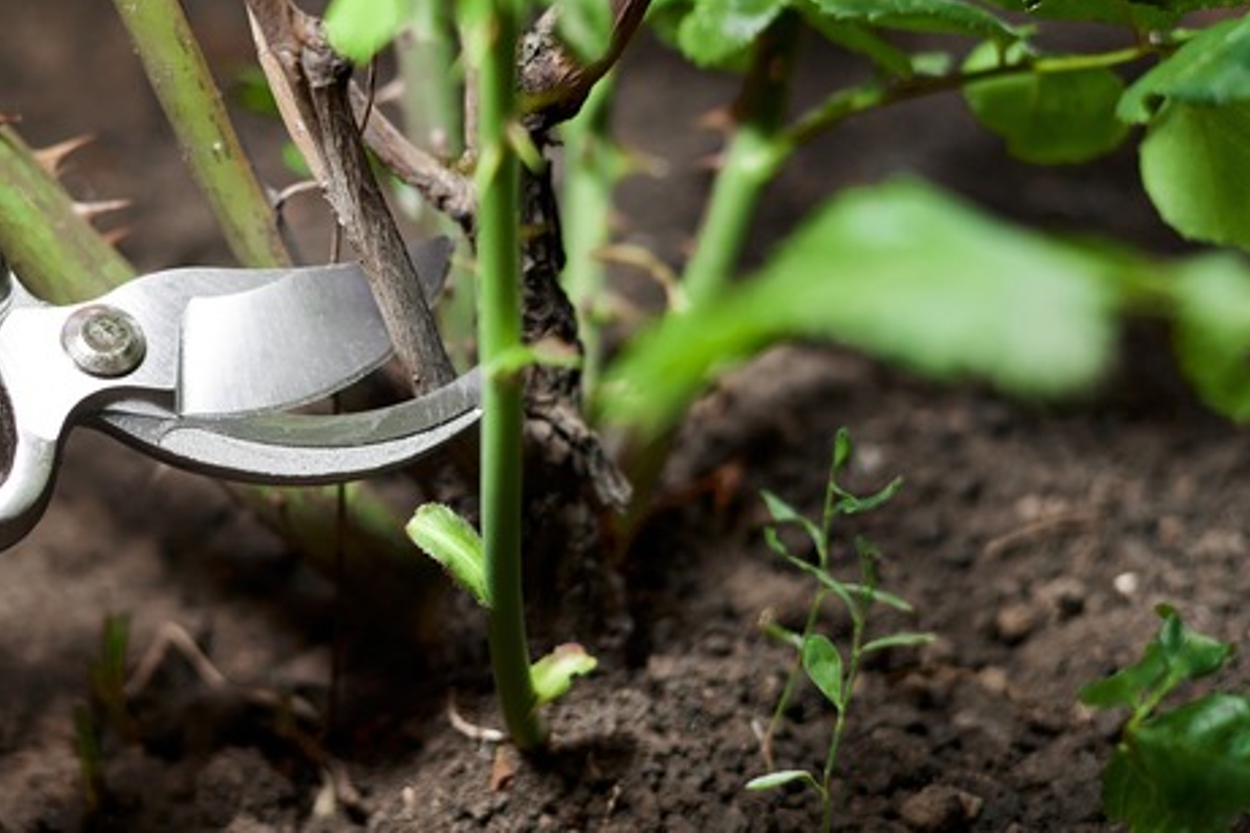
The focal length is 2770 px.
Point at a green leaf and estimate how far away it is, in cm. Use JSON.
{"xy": [936, 291], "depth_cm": 27.3}
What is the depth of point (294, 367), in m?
0.417
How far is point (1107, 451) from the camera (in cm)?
51.9
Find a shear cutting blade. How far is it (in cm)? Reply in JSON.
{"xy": [286, 340], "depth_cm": 41.9}
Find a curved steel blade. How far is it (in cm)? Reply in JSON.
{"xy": [302, 438], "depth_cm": 40.9}
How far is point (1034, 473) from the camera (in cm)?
51.4
